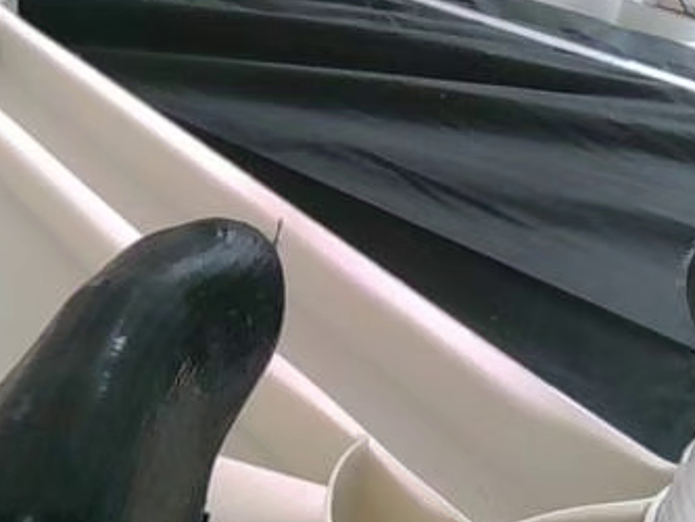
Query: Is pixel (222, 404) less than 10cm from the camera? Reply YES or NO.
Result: YES
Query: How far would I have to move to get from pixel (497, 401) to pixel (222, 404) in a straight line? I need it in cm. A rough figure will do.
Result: 16
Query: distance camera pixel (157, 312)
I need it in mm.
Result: 76
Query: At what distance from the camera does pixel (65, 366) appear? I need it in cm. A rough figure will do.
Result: 7
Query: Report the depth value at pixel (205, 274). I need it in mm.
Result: 85
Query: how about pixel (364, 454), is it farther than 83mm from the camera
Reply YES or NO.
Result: YES
